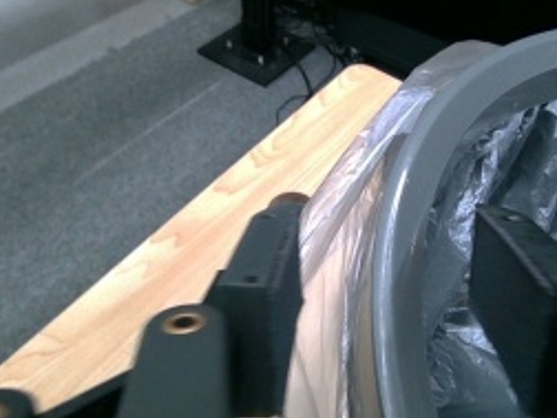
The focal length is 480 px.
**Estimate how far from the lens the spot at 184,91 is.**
about 1.60 m

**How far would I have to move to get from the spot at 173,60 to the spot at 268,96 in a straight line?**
about 0.37 m

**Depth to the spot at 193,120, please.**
about 1.51 m

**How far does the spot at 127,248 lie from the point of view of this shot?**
about 1.23 m

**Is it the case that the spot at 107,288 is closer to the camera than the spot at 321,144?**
yes

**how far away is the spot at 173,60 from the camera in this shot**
about 1.70 m

